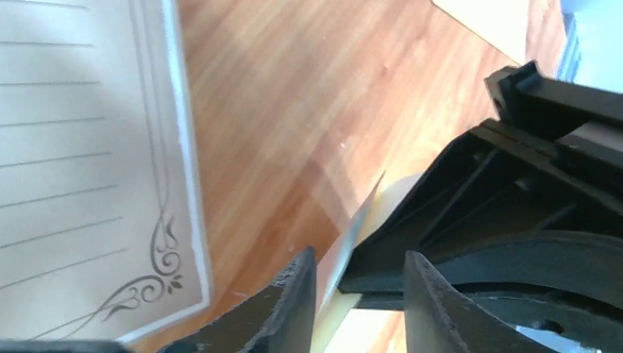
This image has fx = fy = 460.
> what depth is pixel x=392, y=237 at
172 millimeters
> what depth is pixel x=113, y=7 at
174 millimeters
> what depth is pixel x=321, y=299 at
166 millimeters
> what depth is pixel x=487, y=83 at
162 millimeters
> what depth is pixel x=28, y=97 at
156 millimeters
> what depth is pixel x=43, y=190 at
159 millimeters
